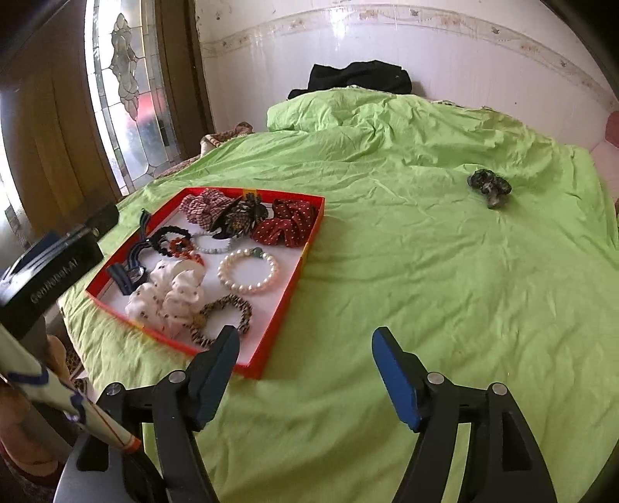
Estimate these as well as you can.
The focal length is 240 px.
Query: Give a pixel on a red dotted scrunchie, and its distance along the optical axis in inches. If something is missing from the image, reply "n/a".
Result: (286, 228), 11.0 inches
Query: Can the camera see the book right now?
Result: no
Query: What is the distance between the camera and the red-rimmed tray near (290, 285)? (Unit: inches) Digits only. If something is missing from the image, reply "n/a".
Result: 8.9
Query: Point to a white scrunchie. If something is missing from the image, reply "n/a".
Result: (170, 294)
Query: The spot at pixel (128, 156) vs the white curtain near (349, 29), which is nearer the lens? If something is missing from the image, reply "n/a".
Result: n/a
